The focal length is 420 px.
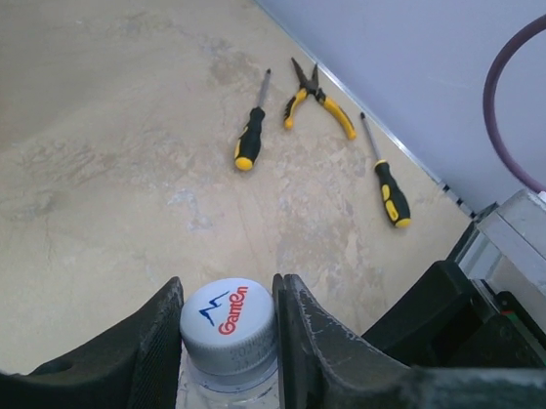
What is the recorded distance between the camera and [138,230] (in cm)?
43.3

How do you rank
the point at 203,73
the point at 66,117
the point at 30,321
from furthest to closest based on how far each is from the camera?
the point at 203,73, the point at 66,117, the point at 30,321

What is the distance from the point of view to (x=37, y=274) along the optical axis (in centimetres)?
37.5

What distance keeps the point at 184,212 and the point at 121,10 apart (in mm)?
319

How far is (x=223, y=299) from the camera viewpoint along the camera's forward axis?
0.446ft

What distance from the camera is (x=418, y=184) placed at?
0.64 metres

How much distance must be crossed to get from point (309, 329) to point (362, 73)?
677mm

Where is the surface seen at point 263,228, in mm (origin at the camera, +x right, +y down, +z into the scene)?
(-12, 29, 494)

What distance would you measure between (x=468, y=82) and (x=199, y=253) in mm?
453

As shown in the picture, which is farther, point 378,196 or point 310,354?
point 378,196

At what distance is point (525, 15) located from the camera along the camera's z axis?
1.720ft

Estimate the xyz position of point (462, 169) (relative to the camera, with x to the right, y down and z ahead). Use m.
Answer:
(0.303, -0.056, 0.680)

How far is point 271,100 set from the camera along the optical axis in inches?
23.72

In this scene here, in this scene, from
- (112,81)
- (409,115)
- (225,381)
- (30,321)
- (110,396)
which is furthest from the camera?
(409,115)

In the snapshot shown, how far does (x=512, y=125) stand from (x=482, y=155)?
65mm

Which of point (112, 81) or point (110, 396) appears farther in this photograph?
point (112, 81)

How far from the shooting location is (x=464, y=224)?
639mm

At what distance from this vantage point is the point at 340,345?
3.34 inches

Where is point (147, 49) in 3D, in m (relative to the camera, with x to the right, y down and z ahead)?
(-0.168, -0.208, 0.560)

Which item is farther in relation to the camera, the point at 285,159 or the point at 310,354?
the point at 285,159

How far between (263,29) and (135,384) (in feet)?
2.22

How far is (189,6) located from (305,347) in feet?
2.15

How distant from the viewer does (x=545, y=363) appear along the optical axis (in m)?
0.16
